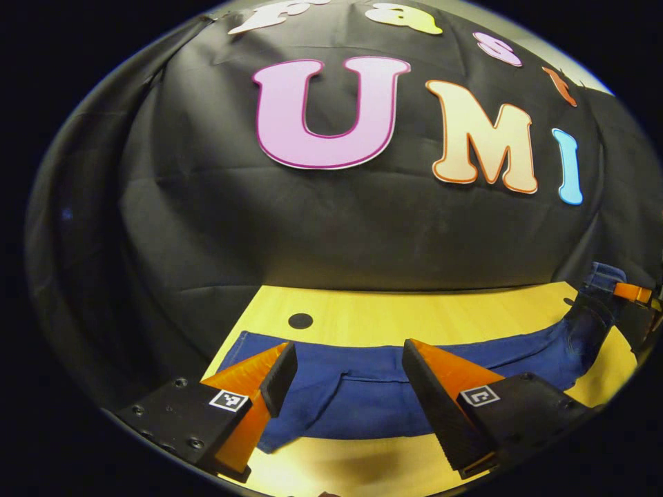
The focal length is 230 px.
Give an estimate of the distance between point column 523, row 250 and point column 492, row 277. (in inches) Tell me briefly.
Straight-line distance, point column 523, row 250 to point column 492, row 277: 5.2 inches.
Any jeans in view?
yep
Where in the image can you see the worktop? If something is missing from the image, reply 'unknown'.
column 403, row 317
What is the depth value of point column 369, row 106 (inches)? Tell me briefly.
The range from the camera to point column 369, row 106 is 13.4 inches.
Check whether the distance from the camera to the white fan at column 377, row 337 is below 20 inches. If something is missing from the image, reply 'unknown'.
unknown
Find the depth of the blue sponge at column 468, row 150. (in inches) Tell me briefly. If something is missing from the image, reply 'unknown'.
unknown
